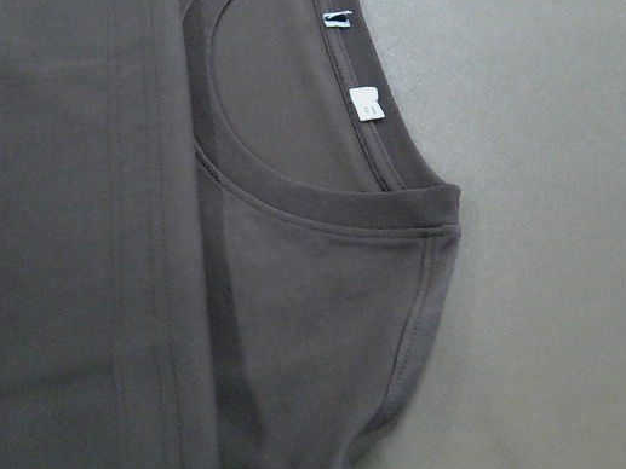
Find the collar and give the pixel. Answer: (345,168)
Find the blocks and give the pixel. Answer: no blocks in this image
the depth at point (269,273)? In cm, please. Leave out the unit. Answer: 22.7
